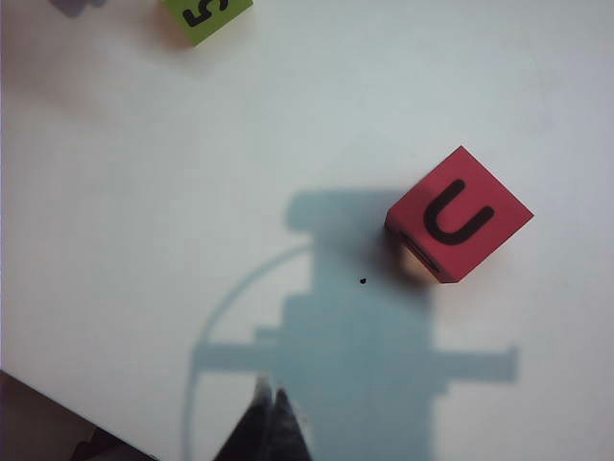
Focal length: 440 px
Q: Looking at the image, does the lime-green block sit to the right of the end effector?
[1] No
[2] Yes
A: 1
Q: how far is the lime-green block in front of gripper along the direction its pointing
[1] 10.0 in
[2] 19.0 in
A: 1
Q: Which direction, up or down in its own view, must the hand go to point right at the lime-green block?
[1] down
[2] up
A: 2
